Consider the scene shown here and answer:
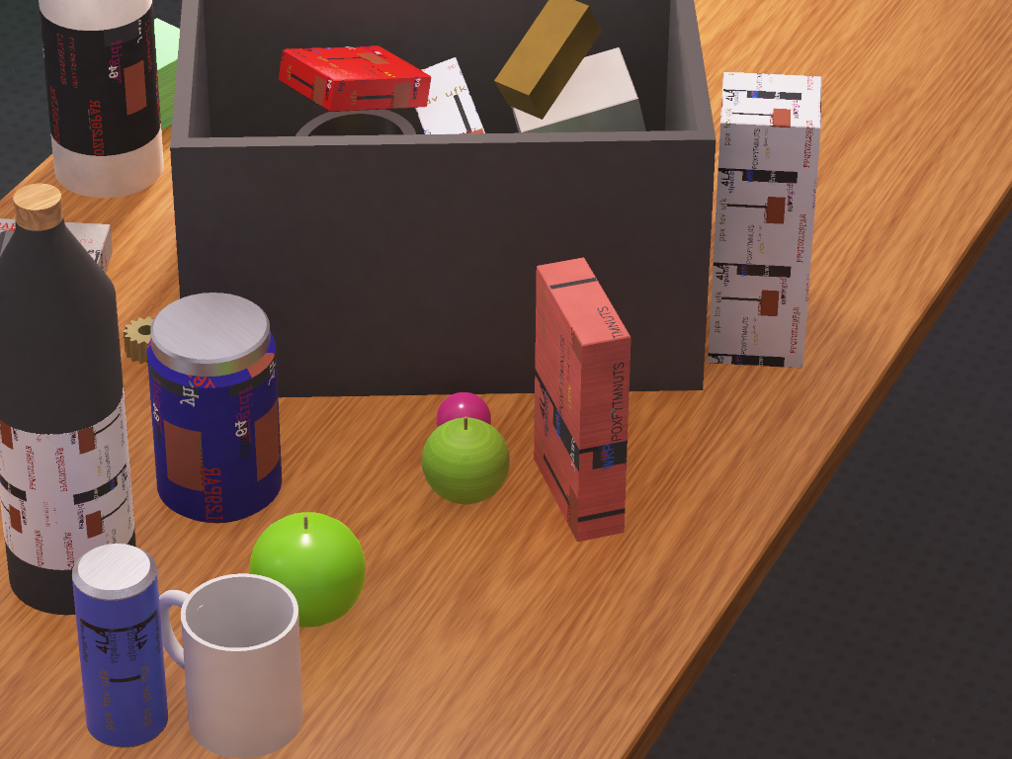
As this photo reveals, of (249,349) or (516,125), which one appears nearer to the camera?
(249,349)

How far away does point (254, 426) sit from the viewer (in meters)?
2.264

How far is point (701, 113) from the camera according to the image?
2.329 m

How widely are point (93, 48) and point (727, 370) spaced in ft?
1.811

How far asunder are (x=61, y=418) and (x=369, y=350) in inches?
13.10

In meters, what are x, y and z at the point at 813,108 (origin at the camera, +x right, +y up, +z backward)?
(0.219, 0.193, -2.347)

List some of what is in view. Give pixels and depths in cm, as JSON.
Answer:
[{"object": "can", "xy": [121, 644], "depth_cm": 206.9}, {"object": "mug", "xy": [238, 663], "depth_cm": 207.1}]

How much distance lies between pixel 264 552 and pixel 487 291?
0.969ft

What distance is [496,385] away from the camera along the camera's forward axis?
242.5cm

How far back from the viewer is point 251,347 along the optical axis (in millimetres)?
2233

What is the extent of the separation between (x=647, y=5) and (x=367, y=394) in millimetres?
377

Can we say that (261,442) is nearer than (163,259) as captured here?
Yes

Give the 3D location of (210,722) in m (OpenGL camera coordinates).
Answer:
(-0.189, -0.220, -2.110)

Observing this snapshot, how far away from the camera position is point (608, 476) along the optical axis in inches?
89.25

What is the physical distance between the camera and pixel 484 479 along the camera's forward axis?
2.296 meters

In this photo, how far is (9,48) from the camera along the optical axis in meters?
4.102

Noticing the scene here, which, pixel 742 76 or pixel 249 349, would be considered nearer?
pixel 249 349

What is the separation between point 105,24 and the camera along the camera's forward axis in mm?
2537
